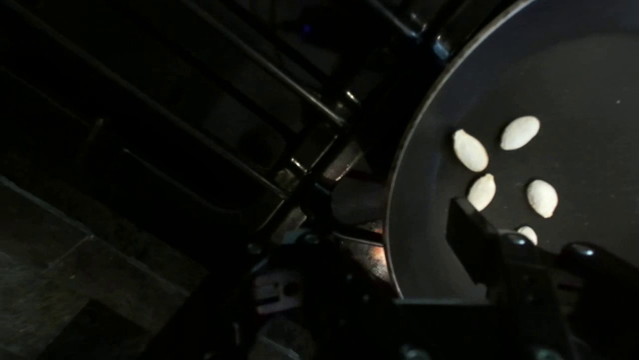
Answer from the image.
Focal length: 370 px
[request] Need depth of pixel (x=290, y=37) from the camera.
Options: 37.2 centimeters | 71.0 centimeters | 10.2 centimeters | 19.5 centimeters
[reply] 19.5 centimeters
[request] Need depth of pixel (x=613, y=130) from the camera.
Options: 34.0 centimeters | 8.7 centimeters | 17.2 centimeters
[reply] 17.2 centimeters
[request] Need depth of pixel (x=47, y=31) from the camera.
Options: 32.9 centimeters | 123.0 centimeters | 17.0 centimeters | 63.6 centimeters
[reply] 17.0 centimeters
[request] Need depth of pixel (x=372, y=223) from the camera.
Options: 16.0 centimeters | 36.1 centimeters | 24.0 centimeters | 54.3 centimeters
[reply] 24.0 centimeters
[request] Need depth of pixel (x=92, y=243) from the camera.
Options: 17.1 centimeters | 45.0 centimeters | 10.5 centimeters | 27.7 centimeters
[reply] 27.7 centimeters
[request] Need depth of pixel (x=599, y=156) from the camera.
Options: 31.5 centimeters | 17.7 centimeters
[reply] 17.7 centimeters
